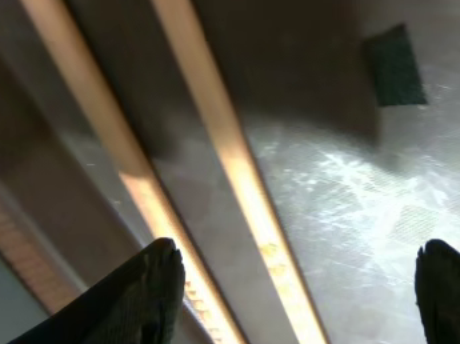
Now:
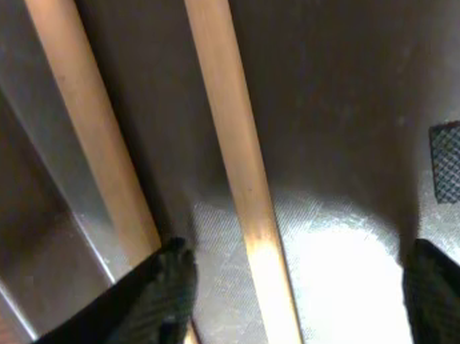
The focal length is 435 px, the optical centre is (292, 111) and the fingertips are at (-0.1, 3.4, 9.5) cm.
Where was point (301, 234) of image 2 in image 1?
[273, 152]
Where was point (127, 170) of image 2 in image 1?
[114, 110]
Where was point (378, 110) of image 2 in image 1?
[314, 34]
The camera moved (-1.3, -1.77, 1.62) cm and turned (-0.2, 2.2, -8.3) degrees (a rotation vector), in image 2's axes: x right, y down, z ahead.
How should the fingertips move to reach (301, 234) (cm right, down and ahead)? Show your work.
In image 1: (273, 152)
Lens distortion: small
Without the rotation = (273, 152) rotated by (0.2, -2.2, 8.3) degrees = (251, 146)
Disparity in y = 146 - 234 = -88 px
Pixels from centre = 146 - 111 = 35 px
Depth = (focal length * move down - pixels from centre * move ahead) / disparity = (435 * (-1.77) - 35 * 1.62) / (-88) = (-769.95 - 56.7) / (-88) = -826.65 / (-88) = 9.4 cm
Right of the camera = (x - centre x) * depth / focal length = (301 - 292) * 9.4 / 435 = 0.2 cm
Down from the camera = (y - centre y) * depth / focal length = (234 - 111) * 9.4 / 435 = 2.7 cm
Offset = (right, down, depth) - fingertips = (0.2, 2.7, 9.4) - (-0.1, 3.4, 9.5) = (0.3, -0.7, -0.1) cm
Would closing now pinch that exact spot? yes
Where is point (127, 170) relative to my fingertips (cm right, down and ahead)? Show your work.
In image 1: (114, 110)
Lens distortion: small
Without the rotation = (114, 110) rotated by (0.2, -2.2, 8.3) degrees = (96, 81)
Disparity in y = 81 - 170 = -89 px
Pixels from centre = 81 - 111 = -30 px
Depth = (focal length * move down - pixels from centre * move ahead) / disparity = (435 * (-1.77) - (-30) * 1.62) / (-89) = (-769.95 - (-48.6)) / (-89) = -721.35 / (-89) = 8.1 cm
Right of the camera = (x - centre x) * depth / focal length = (127 - 292) * 8.1 / 435 = -3.1 cm
Down from the camera = (y - centre y) * depth / focal length = (170 - 111) * 8.1 / 435 = 1.1 cm
Offset = (right, down, depth) - fingertips = (-3.1, 1.1, 8.1) - (-0.1, 3.4, 9.5) = (-3.0, -2.3, -1.4) cm
Would closing now pinch that exact spot? no
